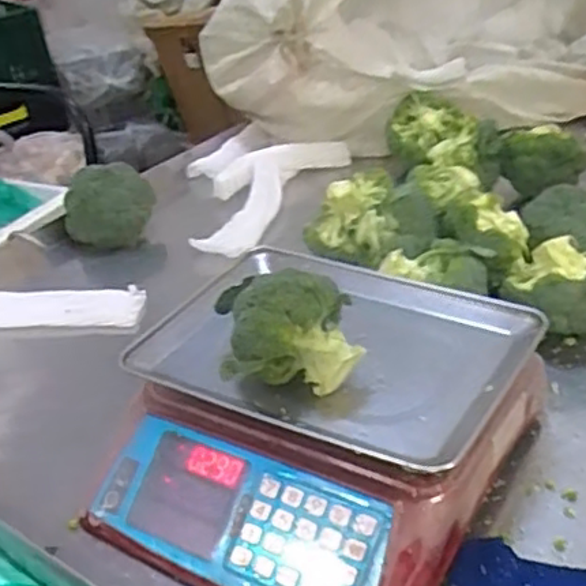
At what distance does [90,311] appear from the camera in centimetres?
99.8

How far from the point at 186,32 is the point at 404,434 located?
2.23 meters

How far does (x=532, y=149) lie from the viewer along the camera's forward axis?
1077mm

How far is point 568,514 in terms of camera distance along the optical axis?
0.66 m

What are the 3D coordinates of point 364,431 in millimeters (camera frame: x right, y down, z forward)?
(57, 110, 622)

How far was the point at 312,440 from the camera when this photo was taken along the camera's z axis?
2.046 ft

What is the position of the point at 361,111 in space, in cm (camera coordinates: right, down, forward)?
(10.6, -27.3, 125.6)

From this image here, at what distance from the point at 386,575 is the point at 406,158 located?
2.531 ft

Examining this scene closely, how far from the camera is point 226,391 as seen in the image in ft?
2.28

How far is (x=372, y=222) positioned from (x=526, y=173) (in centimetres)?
28.8

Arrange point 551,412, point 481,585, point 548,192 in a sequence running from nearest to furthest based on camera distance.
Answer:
1. point 481,585
2. point 551,412
3. point 548,192

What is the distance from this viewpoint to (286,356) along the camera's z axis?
2.191ft

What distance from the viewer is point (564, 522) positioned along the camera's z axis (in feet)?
2.16

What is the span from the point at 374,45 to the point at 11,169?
116.0 cm

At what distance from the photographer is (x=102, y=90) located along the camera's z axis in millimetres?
2631

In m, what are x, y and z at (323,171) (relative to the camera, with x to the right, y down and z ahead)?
(0.049, -0.186, 1.274)

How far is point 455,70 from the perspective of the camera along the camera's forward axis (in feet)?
4.34

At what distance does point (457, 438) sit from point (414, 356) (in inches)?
4.37

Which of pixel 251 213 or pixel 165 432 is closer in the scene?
pixel 165 432

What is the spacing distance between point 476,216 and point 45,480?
0.52 m

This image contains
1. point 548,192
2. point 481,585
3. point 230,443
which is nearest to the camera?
point 481,585

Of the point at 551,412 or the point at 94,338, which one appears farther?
the point at 94,338

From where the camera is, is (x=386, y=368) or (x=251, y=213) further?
(x=251, y=213)
